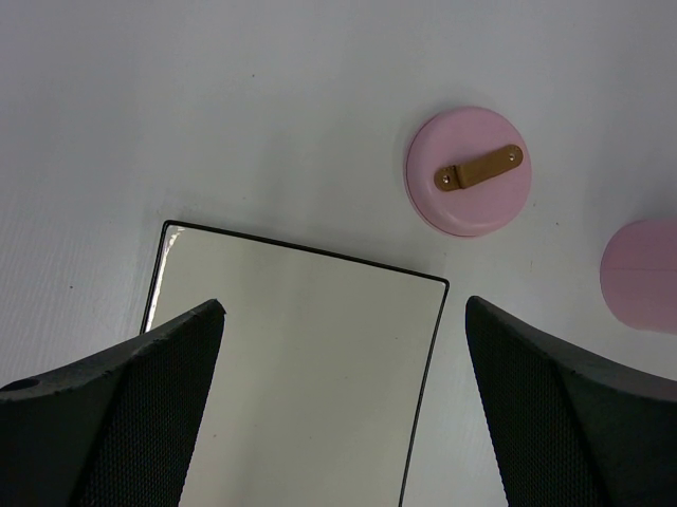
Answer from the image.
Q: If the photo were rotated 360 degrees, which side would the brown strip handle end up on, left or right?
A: right
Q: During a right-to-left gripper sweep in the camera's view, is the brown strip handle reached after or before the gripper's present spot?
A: before
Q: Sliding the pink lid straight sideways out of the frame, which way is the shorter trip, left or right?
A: right
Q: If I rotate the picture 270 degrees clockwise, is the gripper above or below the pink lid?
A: below
